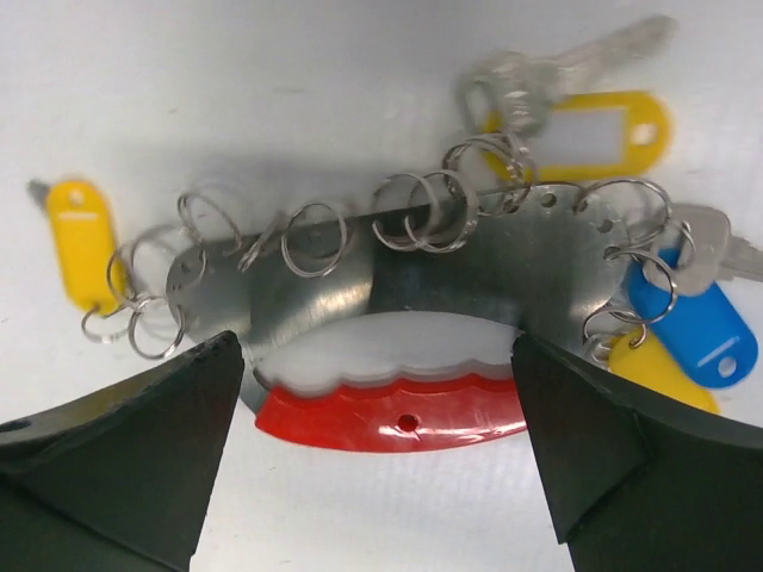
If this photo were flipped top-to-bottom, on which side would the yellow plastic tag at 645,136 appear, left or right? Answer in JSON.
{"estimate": "right"}
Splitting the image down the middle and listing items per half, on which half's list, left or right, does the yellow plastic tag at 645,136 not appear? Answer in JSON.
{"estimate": "left"}
